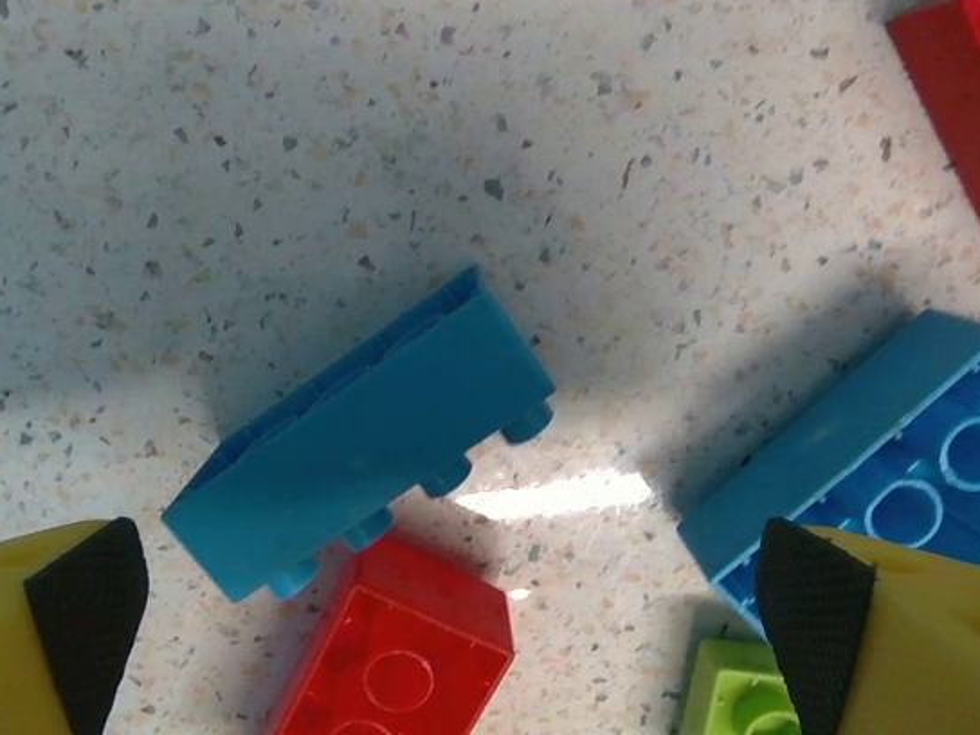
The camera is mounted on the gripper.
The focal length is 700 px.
[INFO] the red brick at (404, 663) distance along gripper axis: 1.6 cm.
[INFO] the blue brick at (359, 438) L/R of the fingertips: Left.
[INFO] pre-approach TCP alignment for the red brick at (404, 663): 0.8 cm left; 4.3 cm down.
[INFO] fingertips to the blue brick at (359, 438) along approach axis: 2.1 cm.
